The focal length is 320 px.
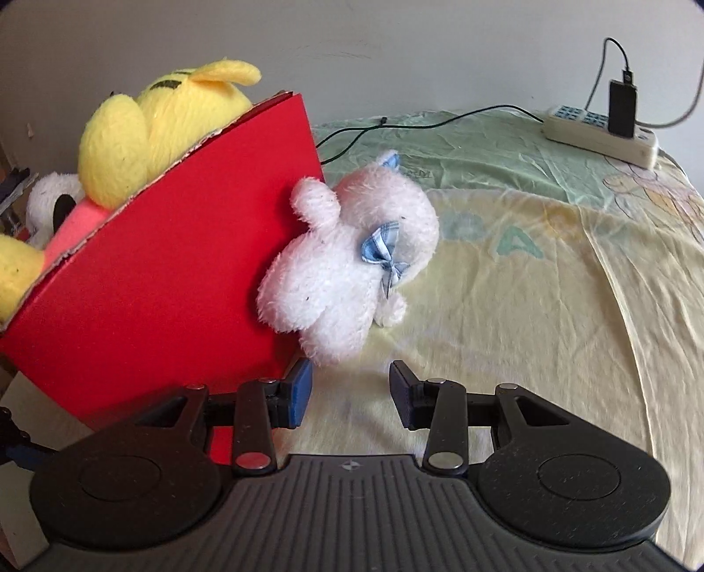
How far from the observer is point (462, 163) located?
32.2cm

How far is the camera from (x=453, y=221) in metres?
0.25

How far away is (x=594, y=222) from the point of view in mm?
209

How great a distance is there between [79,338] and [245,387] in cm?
5.5

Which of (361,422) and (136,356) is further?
(361,422)

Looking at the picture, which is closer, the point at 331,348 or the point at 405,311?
the point at 331,348

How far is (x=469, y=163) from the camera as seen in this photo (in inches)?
12.54

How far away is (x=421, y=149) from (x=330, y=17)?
1.046 feet

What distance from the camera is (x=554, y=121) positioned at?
325 mm

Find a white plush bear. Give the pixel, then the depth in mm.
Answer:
(348, 260), 159 mm

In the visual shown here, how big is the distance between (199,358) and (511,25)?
576 millimetres

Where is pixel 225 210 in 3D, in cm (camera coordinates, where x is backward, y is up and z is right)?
(-12.8, 3.2, -5.3)

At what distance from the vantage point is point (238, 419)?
0.07m

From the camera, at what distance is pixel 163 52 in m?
0.53

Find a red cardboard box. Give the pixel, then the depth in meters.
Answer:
(176, 273), 0.108 meters

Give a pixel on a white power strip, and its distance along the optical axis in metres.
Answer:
[603,137], 0.280 metres

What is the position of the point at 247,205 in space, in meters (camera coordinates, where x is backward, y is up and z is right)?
(-0.141, 0.036, -0.047)

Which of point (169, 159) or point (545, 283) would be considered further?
point (545, 283)

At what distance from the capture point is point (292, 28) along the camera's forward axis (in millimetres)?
453

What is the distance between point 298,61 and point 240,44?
13.6 centimetres
